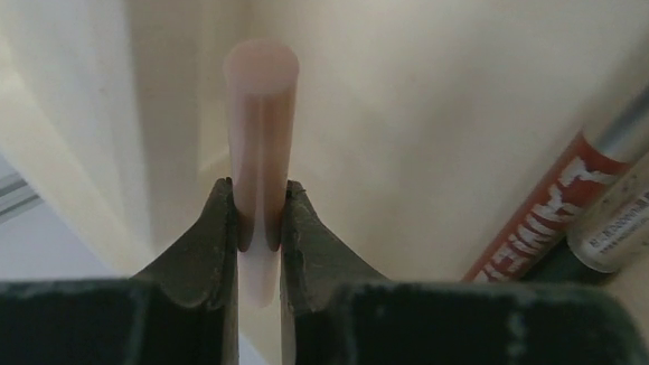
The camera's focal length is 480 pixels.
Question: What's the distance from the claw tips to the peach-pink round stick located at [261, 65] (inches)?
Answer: around 2.8 in

